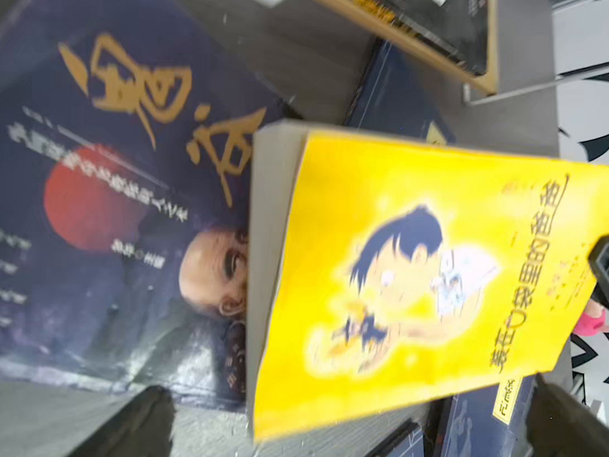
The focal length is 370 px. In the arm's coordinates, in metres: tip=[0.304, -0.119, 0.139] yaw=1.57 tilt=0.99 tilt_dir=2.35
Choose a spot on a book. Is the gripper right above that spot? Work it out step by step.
Book: pixel (421, 280)
Going straight down, the gripper lands at: (170, 346)
Offset right in the picture ≈ 0.080 m
Offset up in the picture ≈ 0.026 m
Picture right, in the arm's axes = (cos(yaw), sin(yaw)) = (cos(1.57), sin(1.57)) = (0.001, 1.000)
Picture up, in the arm's axes = (-sin(yaw), cos(yaw)) = (-1.000, 0.001)
Move = offset right × picture right + offset up × picture up = 0.080 × (0.001, 1.000) + 0.026 × (-1.000, 0.001) = (-0.026, 0.080) m
New position = tip + move = (0.304, -0.119) + (-0.026, 0.080) = (0.278, -0.039) m
Length of the move = √((-0.026)² + 0.080²) = 0.084 m
Lined up (within 0.02 m)? 0.084 ≥ 0.02, so no
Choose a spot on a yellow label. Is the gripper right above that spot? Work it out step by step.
Yellow label: pixel (499, 410)
Going straight down, the gripper lands at: (170, 346)
Offset right in the picture ≈ 0.344 m
Offset up in the picture ≈ -0.112 m
Picture right, in the arm's axes = (cos(yaw), sin(yaw)) = (cos(1.57), sin(1.57)) = (0.001, 1.000)
Picture up, in the arm's axes = (-sin(yaw), cos(yaw)) = (-1.000, 0.001)
Move = offset right × picture right + offset up × picture up = 0.344 × (0.001, 1.000) + (-0.112) × (-1.000, 0.001) = (0.112, 0.344) m
New position = tip + move = (0.304, -0.119) + (0.112, 0.344) = (0.416, 0.225) m
Length of the move = √(0.112² + 0.344²) = 0.362 m
Lined up (within 0.02 m)? 0.362 ≥ 0.02, so no
